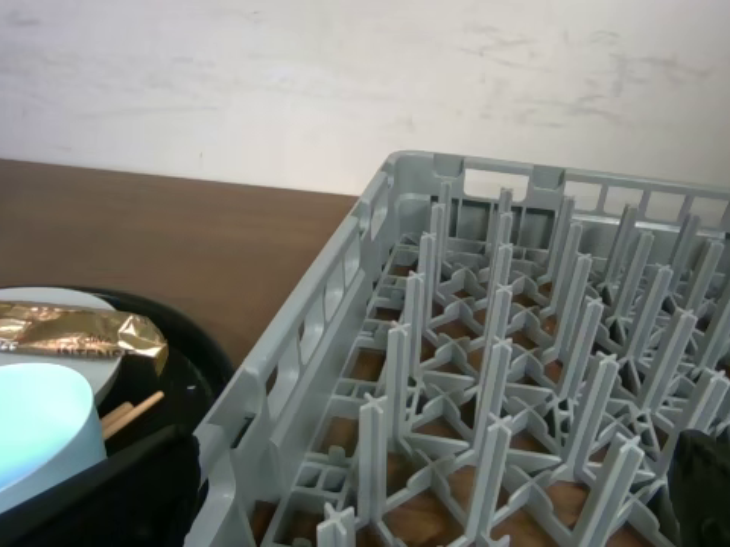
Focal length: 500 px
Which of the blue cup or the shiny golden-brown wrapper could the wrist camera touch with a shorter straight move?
the blue cup
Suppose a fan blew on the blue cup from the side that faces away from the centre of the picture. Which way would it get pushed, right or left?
right
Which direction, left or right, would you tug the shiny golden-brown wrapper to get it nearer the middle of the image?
right
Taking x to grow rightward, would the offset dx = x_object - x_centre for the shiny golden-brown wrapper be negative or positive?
negative
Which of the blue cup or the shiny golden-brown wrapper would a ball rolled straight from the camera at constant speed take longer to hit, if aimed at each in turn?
the shiny golden-brown wrapper
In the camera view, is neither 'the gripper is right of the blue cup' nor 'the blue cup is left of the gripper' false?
yes
